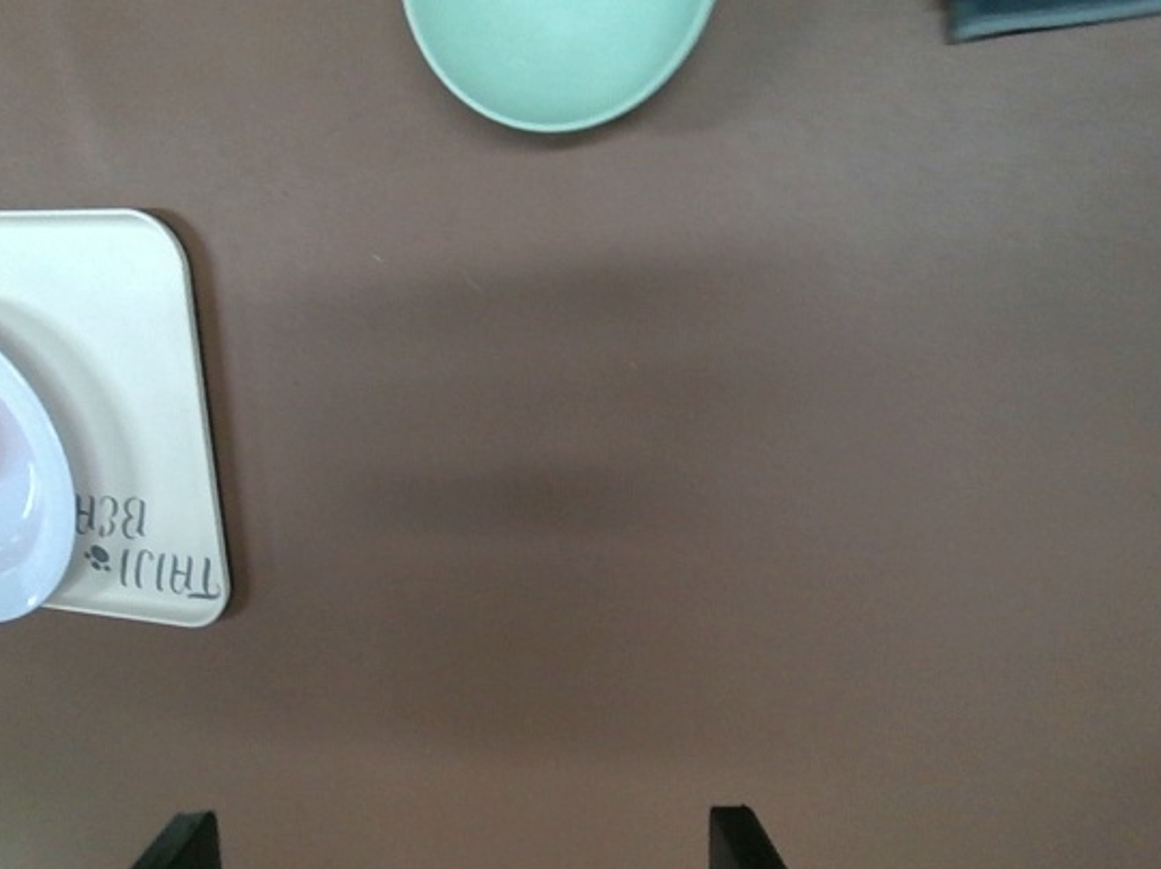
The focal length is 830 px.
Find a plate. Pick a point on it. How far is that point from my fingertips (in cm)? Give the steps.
Where the fingertips would meet: at (467, 820), depth ≈ 16.4 cm
Plate: at (544, 65), depth ≈ 38.6 cm
Ahead = object depth - fingertip depth = 38.6 - 16.4 = 22.2 cm
Right of the fingertips ≈ 2.1 cm
Down from the fingertips ≈ -27.2 cm
Total distance = √(ahead² + right² + down²) = √(22.2² + 2.1² + (-27.2)²) = 35.2 cm
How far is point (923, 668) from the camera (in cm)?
44.5
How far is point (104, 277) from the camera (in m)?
0.498
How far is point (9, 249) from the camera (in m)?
0.510
